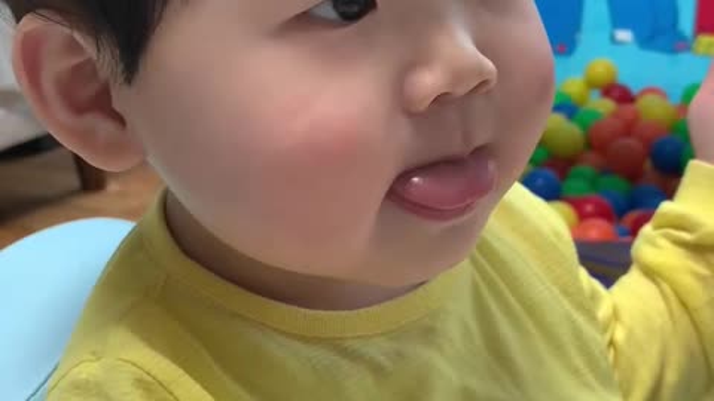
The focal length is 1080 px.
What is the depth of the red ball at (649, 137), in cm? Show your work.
Endpoints: (666, 127), (646, 148)
Physical size ~ 3.7 cm
Size in pixels = sqrt((666 - 646)**2 + (148 - 127)**2) = 29 px
Depth = focal length * physical size / size in pixels = 1080 * 3.7 / 29 = 137.8 cm
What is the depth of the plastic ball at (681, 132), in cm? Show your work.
Endpoints: (684, 118), (684, 142)
Physical size ~ 3.0 cm
Size in pixels = 142 - 118 = 24 px
Depth = focal length * physical size / size in pixels = 1080 * 3.0 / 24 = 135.0 cm
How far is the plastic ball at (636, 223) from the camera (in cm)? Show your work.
Endpoints: (653, 209), (630, 235)
Physical size ~ 4.0 cm
Size in pixels = sqrt((653 - 630)**2 + (235 - 209)**2) = 35 px
Depth = focal length * physical size / size in pixels = 1080 * 4.0 / 35 = 123.4 cm
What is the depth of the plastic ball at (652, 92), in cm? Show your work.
Endpoints: (636, 95), (666, 95)
Physical size ~ 4.0 cm
Size in pixels = 666 - 636 = 30 px
Depth = focal length * physical size / size in pixels = 1080 * 4.0 / 30 = 144.0 cm
